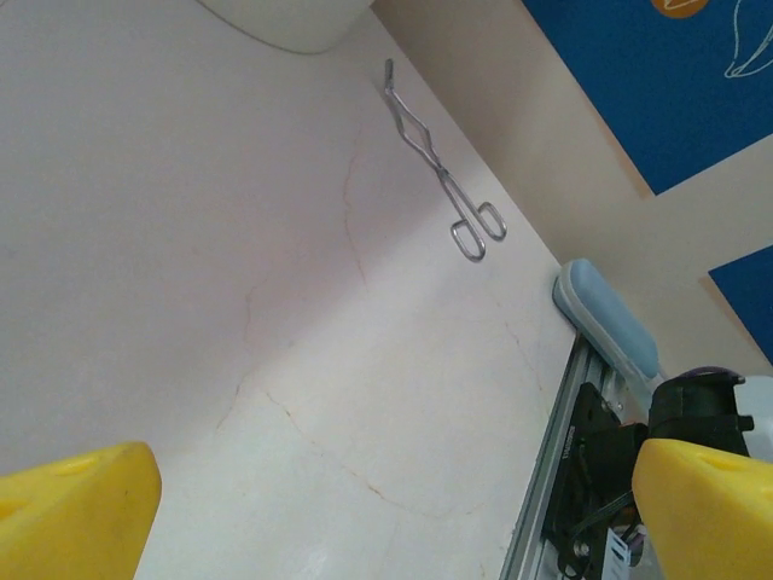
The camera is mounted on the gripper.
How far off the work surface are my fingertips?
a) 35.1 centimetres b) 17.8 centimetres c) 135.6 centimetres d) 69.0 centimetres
b
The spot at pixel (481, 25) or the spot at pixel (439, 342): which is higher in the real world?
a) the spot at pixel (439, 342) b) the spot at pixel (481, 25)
b
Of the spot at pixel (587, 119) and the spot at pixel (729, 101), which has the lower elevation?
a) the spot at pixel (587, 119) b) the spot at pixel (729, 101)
a
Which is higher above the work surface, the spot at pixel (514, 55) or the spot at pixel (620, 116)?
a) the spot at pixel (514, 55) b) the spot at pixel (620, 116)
b
